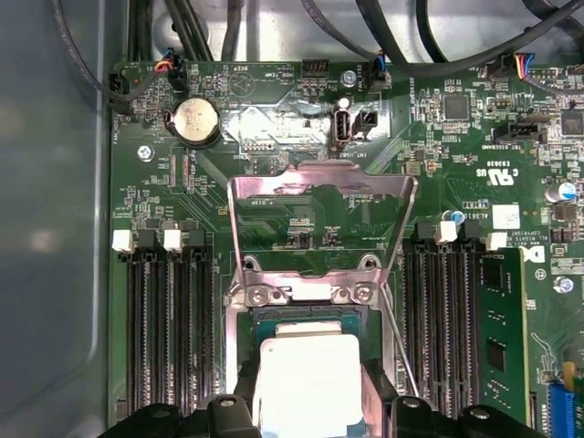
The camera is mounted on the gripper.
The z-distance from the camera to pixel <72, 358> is 5.4 in.
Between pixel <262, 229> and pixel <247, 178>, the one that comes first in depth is pixel <247, 178>.
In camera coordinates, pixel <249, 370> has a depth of 5.3 in.
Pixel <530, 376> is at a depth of 6.6 in.
